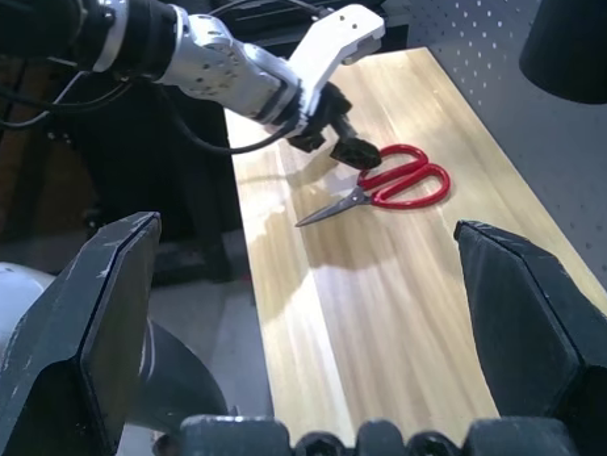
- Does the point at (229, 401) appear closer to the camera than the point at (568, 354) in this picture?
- No
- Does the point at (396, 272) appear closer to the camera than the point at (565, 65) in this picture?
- No
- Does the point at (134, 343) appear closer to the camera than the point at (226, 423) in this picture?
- No
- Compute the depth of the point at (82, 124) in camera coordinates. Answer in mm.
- Roughly 981mm
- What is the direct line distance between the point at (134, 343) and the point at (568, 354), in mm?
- Roughly 77mm
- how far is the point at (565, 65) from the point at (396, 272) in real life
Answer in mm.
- Roughly 234mm
